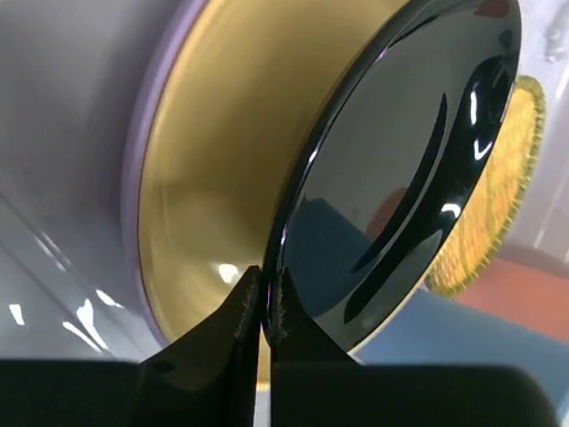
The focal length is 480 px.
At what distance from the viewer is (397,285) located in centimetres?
22.0

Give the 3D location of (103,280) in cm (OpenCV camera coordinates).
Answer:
(-6.2, 2.3, 16.3)

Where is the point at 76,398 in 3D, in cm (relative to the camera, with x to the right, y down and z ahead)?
(-1.4, 1.3, 3.2)

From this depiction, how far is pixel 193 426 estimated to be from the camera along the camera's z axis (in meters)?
0.049

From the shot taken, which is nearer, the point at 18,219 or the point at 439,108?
the point at 18,219

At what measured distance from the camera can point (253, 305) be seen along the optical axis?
0.364ft

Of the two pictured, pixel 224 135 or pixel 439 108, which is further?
pixel 439 108

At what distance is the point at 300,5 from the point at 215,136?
0.055m

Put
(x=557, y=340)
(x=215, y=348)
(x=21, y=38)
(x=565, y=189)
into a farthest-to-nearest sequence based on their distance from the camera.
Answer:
(x=565, y=189)
(x=557, y=340)
(x=21, y=38)
(x=215, y=348)

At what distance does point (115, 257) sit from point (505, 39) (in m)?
0.161

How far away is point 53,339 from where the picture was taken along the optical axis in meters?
0.157

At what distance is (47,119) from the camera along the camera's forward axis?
0.428 ft

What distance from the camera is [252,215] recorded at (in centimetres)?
18.6

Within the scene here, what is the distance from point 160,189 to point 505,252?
1.445 feet

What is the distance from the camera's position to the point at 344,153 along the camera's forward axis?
16.0cm

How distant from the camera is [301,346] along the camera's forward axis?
0.085m

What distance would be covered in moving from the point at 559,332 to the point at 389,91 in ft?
1.109

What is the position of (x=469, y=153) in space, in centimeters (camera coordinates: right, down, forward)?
(8.3, -2.7, 21.6)

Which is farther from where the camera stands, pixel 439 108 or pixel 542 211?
pixel 542 211

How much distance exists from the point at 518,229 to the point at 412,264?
0.321 m

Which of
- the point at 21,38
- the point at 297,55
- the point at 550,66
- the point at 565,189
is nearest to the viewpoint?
the point at 21,38

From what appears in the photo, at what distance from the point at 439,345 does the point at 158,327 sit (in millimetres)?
197

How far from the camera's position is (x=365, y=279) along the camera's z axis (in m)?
0.209
